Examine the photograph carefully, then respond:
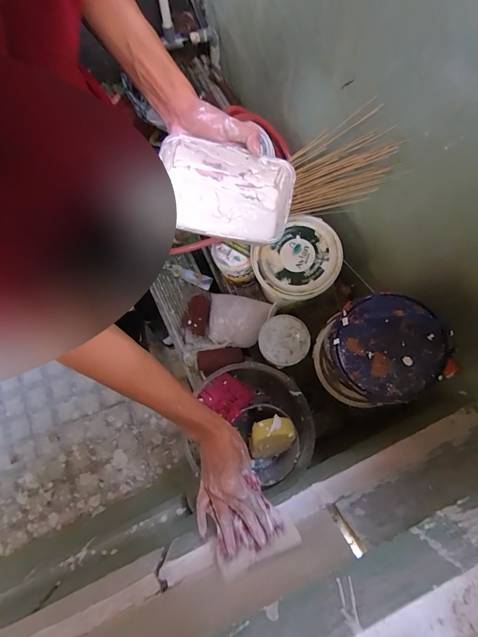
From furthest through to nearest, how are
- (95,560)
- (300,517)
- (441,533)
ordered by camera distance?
(95,560) → (300,517) → (441,533)

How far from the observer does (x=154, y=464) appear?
1.277 m

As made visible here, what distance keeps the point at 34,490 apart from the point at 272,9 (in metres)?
1.692

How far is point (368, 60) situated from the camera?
0.448m

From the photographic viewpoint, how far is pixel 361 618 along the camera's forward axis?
0.253m

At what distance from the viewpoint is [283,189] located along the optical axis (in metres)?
0.425

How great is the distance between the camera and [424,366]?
0.440 m

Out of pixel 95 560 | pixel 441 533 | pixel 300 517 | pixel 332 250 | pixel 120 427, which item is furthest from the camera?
pixel 120 427

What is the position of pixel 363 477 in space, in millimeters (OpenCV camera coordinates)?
(207, 263, 532)

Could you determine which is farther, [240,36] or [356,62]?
[240,36]

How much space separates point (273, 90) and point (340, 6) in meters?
0.318

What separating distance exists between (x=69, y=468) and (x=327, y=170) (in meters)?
1.420

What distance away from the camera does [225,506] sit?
1.499 feet

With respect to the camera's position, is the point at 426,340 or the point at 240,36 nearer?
the point at 426,340

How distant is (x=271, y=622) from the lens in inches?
11.49

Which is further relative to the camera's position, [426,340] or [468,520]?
[426,340]

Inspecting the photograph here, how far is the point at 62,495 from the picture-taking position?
126.4cm

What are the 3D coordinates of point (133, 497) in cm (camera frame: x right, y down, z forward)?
(-40.6, 68.9, 123.5)

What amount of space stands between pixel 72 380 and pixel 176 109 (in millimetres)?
1260

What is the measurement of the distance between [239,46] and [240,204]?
26.01 inches

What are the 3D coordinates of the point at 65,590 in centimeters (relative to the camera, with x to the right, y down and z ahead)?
(-37.7, 59.2, 69.8)

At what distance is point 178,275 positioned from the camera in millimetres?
861

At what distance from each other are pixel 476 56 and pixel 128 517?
1.494m
